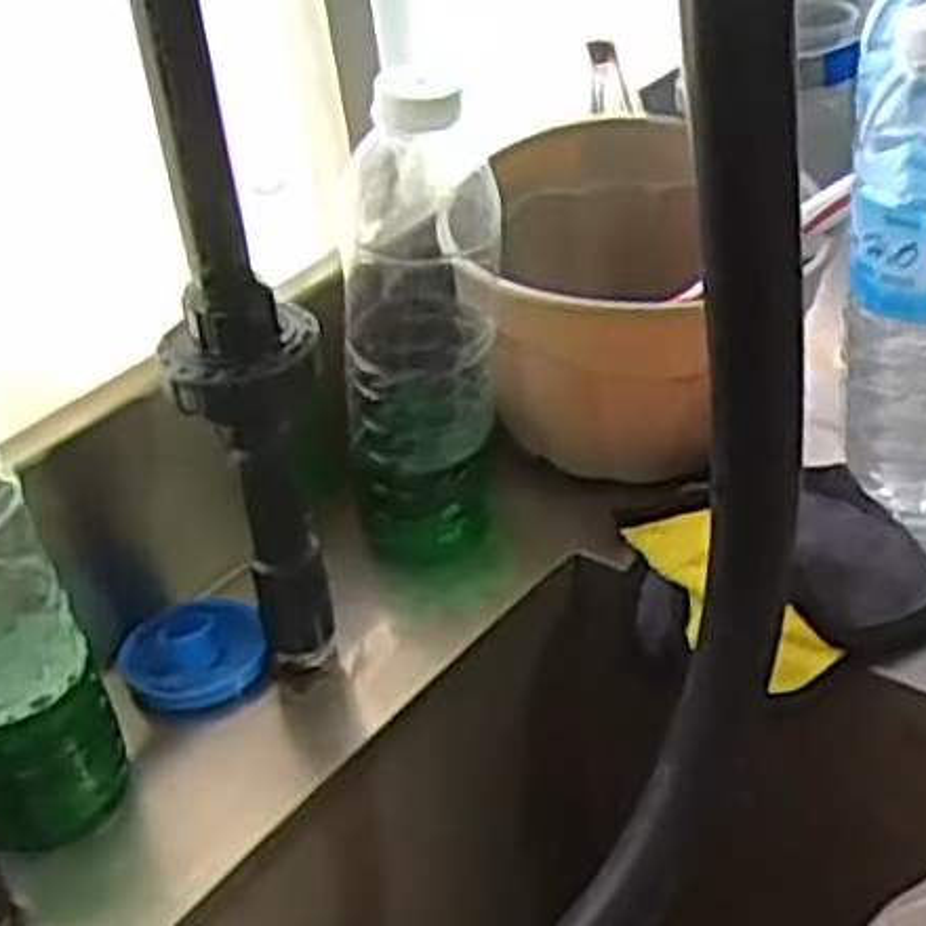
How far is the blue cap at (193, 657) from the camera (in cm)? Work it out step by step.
Edges: (117, 659), (269, 659)
Real span ≈ 6.0 cm
Apparent span = 269 - 117 = 152 px
Focal length ≈ 1330 px
Distance from the camera = focal length × real span / apparent span = 1330 × 6.0 / 152 = 52.5 cm
